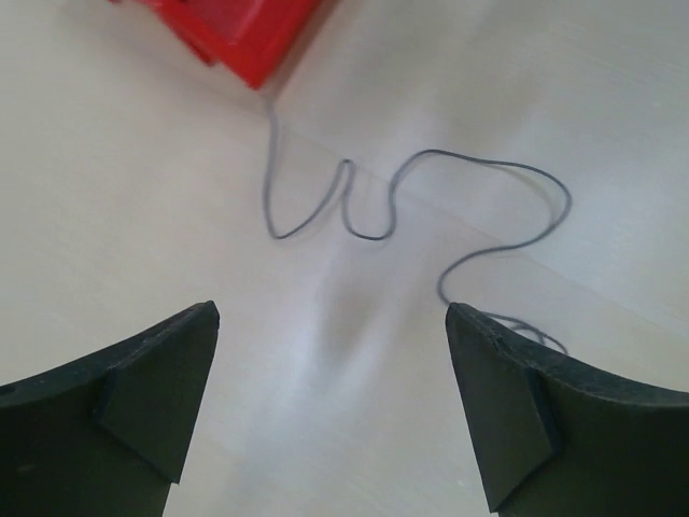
(1) Determine whether point column 291, row 501 is located at a distance greater than 40 cm from the camera. (yes/no)
Solution: No
(2) distance from camera to point column 144, row 219? A rough figure will do. Answer in a sentence.
Solution: From where the picture was taken, point column 144, row 219 is about 29 cm away.
(3) Roughly how far is point column 144, row 219 from point column 244, row 344 in the actual scene? A rough figure will do. Answer in a sentence.
Solution: The vector from point column 144, row 219 to point column 244, row 344 has a length of 11 cm.
(4) From the camera's viewpoint, is point column 476, row 492 closer in than point column 166, row 324? (yes/no)
Solution: No
